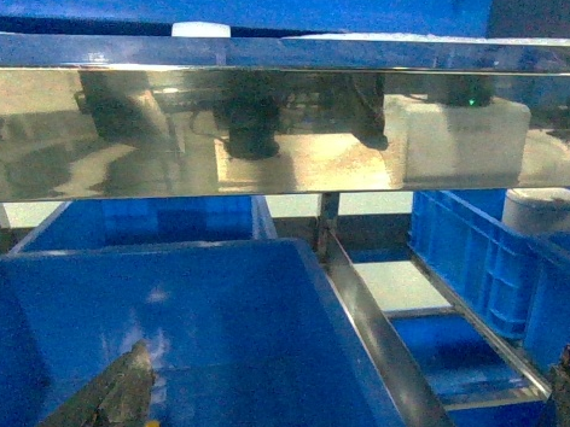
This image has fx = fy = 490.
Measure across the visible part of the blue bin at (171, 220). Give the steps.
Real size ≈ 33.1 cm
Opposite edges: (38, 227), (269, 216)
Size in the image = √((269 - 38)² + (227 - 216)²) = 231 px
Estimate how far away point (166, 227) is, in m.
0.988
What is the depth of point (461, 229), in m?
0.836
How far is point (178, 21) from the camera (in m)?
0.197
